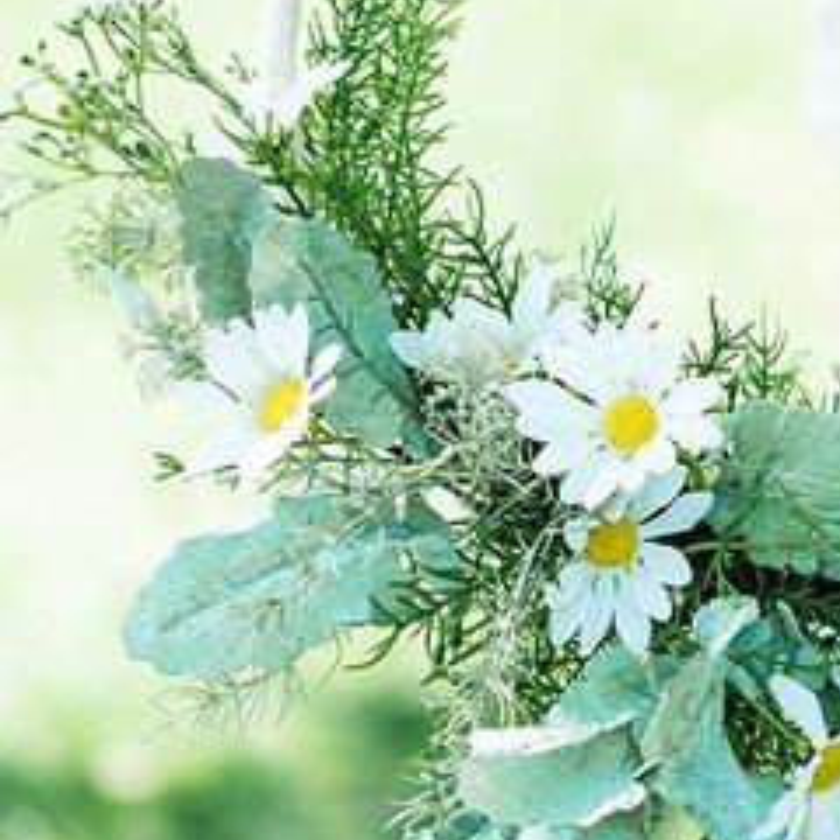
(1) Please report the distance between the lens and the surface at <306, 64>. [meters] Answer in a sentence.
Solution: The surface at <306, 64> has a depth from the camera of 1.48 m.
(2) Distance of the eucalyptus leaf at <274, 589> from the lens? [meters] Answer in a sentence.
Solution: Along the camera's viewing axis, the eucalyptus leaf at <274, 589> is 1.39 m out.
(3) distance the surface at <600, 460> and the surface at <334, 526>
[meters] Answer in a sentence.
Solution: The real-world distance between the surface at <600, 460> and the surface at <334, 526> is approximately 0.09 m.
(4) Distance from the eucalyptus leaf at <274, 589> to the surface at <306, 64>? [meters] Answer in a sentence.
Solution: The distance separating the surface at <306, 64> and the eucalyptus leaf at <274, 589> is roughly 0.18 m.
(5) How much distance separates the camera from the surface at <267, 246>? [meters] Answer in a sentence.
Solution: The distance between the lens and the surface at <267, 246> is 1.39 m.
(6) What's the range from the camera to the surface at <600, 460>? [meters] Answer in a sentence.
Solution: The distance between the camera and the surface at <600, 460> comes out to 1.37 m.
